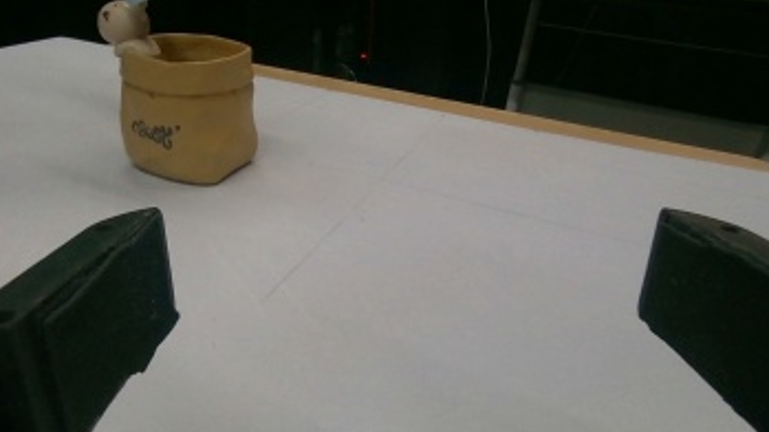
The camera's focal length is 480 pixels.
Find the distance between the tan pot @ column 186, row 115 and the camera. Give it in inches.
10.8 inches
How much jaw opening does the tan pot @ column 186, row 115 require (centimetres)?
7.7 centimetres
